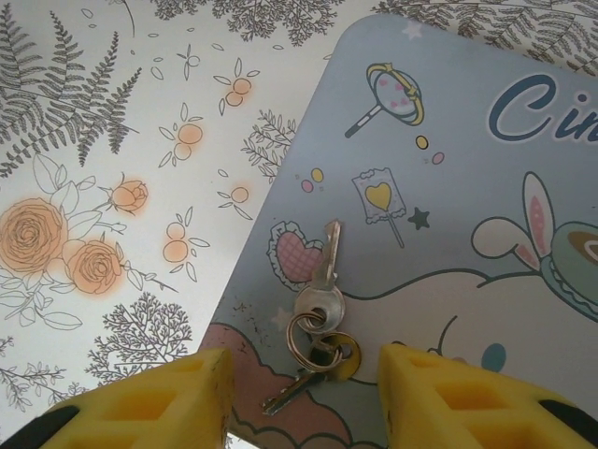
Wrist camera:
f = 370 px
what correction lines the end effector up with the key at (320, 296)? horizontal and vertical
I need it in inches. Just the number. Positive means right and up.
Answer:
0.2, 0.5
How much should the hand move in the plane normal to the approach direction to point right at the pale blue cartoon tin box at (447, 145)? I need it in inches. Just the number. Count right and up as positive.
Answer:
1.6, 1.9
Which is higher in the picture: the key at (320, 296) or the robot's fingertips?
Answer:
the key at (320, 296)
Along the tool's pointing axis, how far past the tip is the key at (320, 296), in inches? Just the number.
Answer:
0.4
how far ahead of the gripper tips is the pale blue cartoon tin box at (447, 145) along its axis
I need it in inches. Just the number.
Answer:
1.2
